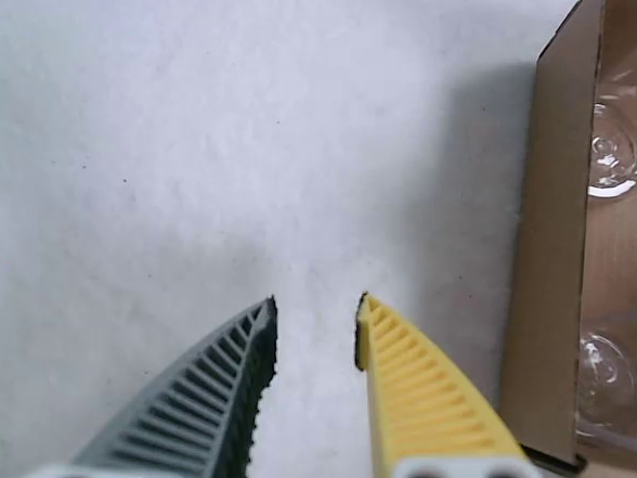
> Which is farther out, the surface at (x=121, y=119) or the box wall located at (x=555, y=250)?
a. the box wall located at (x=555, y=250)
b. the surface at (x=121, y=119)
b
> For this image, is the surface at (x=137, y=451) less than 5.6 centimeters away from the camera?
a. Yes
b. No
b
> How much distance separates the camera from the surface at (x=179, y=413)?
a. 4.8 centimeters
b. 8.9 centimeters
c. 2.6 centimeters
b
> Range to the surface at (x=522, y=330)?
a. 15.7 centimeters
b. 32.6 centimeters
a
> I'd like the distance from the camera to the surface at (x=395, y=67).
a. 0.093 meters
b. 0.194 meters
b
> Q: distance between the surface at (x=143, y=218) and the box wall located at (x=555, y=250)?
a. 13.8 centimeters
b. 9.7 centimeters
a
